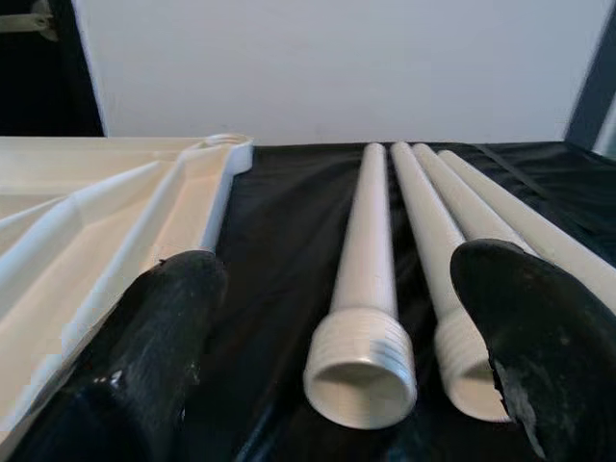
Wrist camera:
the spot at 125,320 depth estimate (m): 0.063
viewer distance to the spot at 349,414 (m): 0.163
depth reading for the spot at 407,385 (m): 0.159
